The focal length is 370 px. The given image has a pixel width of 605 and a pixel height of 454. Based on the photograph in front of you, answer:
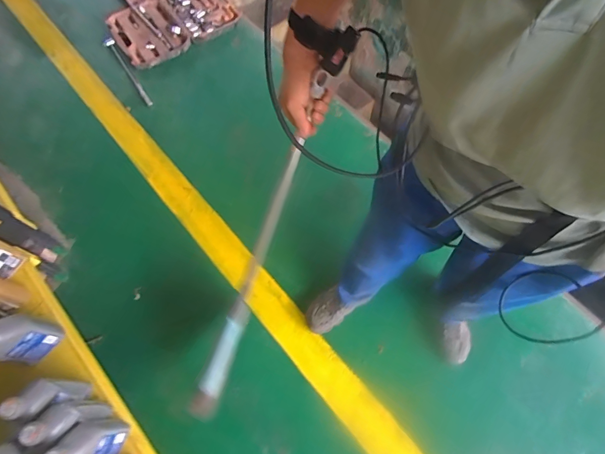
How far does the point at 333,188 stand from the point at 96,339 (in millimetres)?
983

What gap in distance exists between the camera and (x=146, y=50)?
1.740 metres

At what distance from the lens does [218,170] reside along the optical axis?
60.45 inches

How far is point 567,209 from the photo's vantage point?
0.288 metres

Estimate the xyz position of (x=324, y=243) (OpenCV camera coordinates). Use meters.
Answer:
(0.095, 0.066, 1.482)

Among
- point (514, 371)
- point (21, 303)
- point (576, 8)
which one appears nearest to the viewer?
point (576, 8)

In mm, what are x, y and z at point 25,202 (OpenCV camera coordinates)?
(-993, -86, 1384)

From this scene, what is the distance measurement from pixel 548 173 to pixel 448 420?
1.082 meters

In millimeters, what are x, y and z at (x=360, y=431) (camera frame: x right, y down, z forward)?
(180, 621, 1102)

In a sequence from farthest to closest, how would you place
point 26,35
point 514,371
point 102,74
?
point 26,35 > point 102,74 > point 514,371

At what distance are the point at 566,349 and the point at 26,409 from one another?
147.8cm

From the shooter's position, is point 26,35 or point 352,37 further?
point 26,35

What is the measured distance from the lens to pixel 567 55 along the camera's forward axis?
7.92 inches

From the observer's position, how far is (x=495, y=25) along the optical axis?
212 mm

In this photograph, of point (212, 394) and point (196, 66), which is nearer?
point (212, 394)

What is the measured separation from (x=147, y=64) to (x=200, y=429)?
1.541m

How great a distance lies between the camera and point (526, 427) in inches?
42.34

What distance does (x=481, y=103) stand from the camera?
269 mm

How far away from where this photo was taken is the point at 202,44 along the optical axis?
1.819 meters

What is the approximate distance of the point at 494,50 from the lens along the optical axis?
225 mm

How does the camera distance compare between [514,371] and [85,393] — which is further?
[514,371]

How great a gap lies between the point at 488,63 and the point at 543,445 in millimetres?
1272

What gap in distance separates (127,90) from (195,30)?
43.2 centimetres
